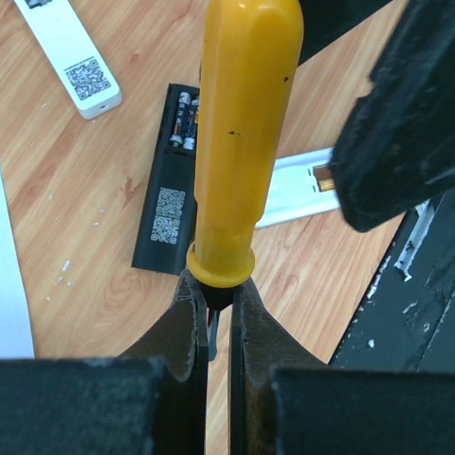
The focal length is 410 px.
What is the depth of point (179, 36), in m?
0.34
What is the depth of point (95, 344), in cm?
30.1
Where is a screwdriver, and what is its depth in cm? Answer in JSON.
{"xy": [254, 27], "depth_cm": 6.2}
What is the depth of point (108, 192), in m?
0.32
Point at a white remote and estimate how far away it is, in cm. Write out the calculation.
Pixel: (76, 59)
Edges: (50, 61), (90, 38)
Apparent span = sqrt((90 - 50)^2 + (61 - 38)^2) = 46 px
Real span ≈ 3.5 cm
Distance from the camera = focal length * real span / apparent span = 410 * 3.5 / 46 = 31.2 cm
